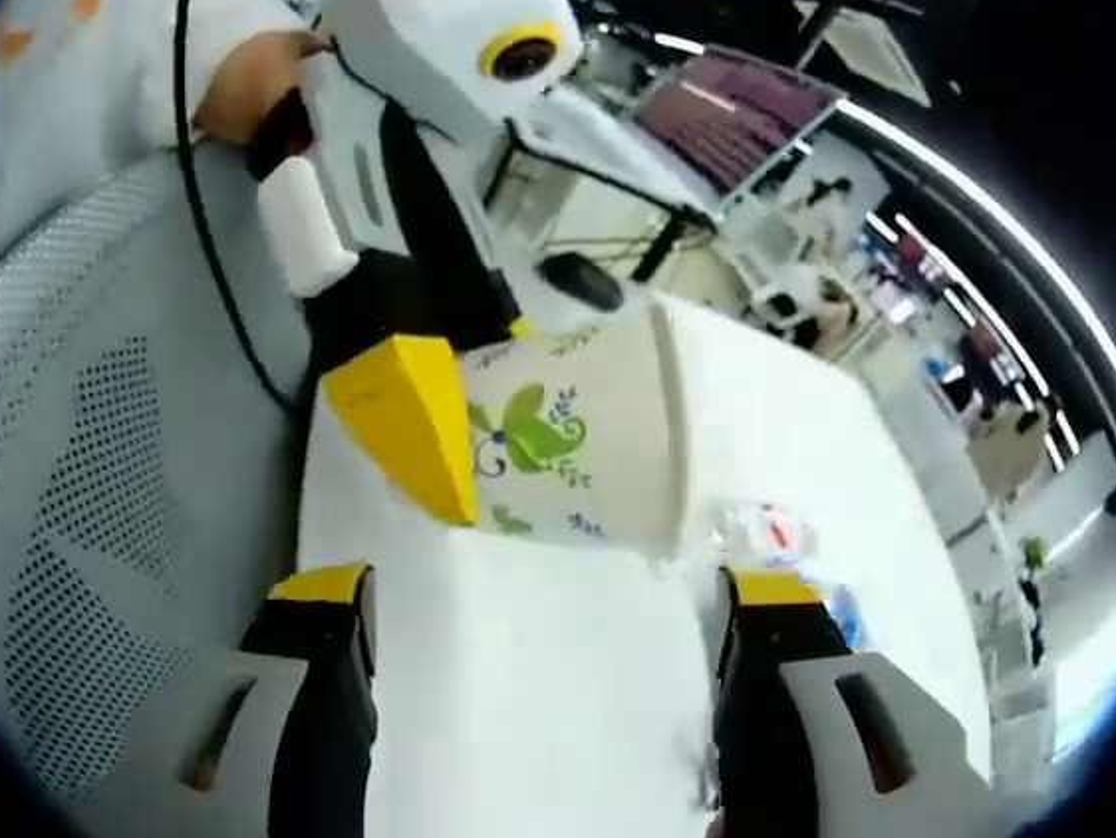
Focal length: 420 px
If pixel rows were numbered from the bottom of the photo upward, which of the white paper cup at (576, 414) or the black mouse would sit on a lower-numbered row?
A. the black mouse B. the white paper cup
B
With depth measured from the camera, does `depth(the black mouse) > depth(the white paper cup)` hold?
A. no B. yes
B
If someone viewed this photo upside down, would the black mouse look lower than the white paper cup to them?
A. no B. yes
B
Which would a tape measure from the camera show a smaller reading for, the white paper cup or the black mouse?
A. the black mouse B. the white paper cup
B
